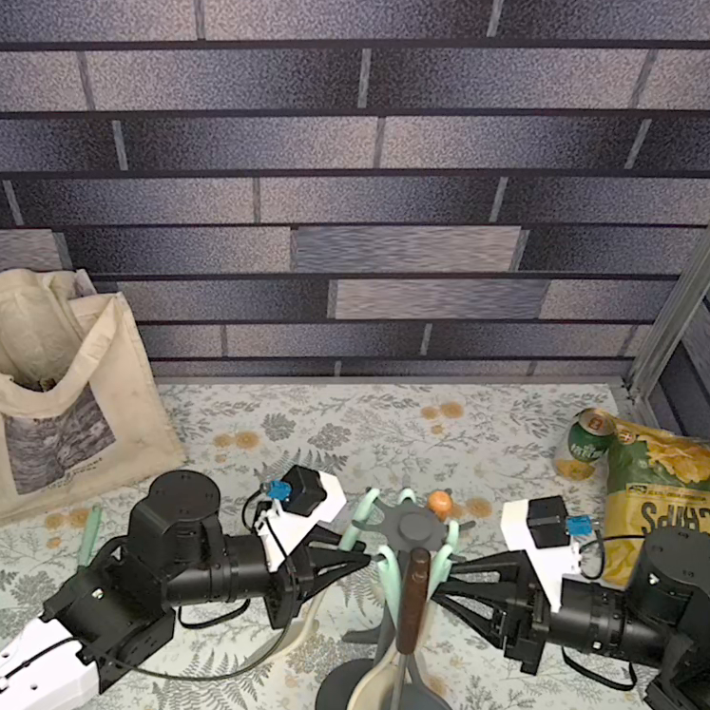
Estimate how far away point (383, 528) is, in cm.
56.6
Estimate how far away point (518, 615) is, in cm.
56.6
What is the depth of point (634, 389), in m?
1.258
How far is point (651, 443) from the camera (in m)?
1.005
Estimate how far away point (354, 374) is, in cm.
127.3
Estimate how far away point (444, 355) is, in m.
1.245
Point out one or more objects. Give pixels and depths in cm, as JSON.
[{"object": "green drink can", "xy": [593, 429], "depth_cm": 102.2}]
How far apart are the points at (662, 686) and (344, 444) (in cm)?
68.4
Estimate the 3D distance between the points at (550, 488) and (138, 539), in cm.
77.7
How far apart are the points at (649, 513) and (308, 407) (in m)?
0.550
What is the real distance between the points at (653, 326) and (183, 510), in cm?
100.4
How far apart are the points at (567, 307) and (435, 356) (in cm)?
23.2
